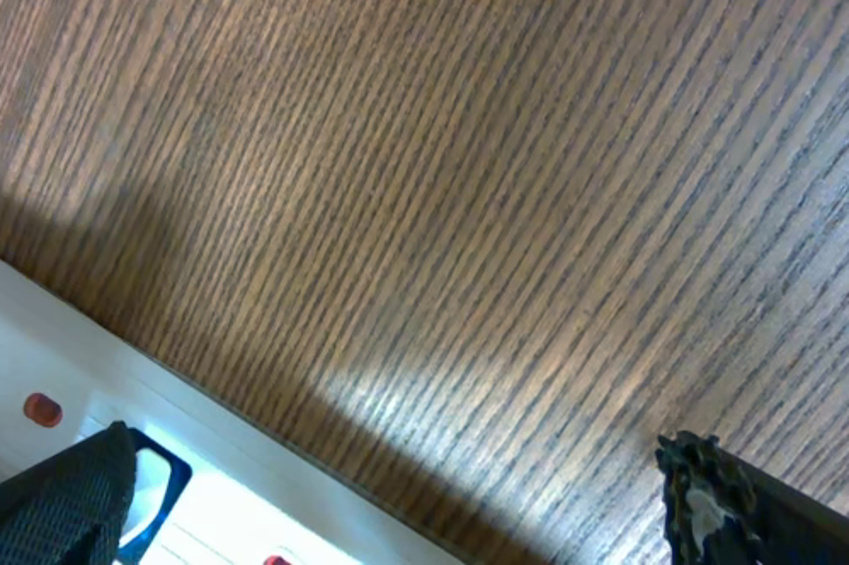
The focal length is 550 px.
- side shift to align with the socket at <16, 385>: left: 7.3cm
- wrist frame vert delta from the gripper's centerline to the socket at <16, 385>: up: 0.6cm
- the socket at <16, 385> forward offset from the fingertips along the approach axis: 1.2cm
